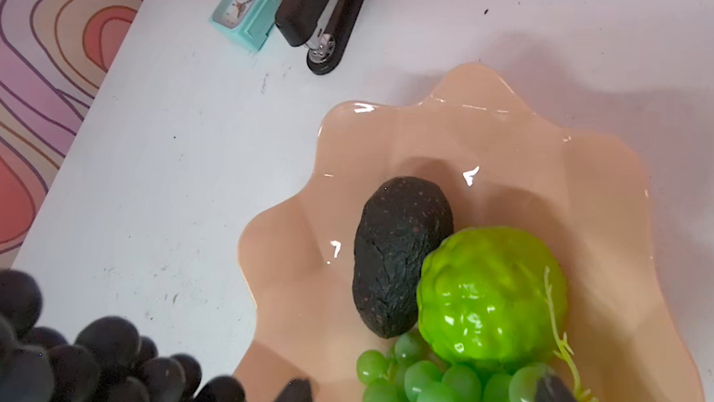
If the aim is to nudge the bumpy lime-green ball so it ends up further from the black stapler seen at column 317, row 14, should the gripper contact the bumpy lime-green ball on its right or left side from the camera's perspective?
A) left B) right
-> A) left
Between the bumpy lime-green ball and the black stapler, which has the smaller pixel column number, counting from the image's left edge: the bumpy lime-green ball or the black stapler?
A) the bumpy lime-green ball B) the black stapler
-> B) the black stapler
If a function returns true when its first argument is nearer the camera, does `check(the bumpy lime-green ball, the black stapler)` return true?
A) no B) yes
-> B) yes
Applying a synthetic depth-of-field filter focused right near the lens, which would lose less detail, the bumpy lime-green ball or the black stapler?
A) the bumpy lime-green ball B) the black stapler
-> A) the bumpy lime-green ball
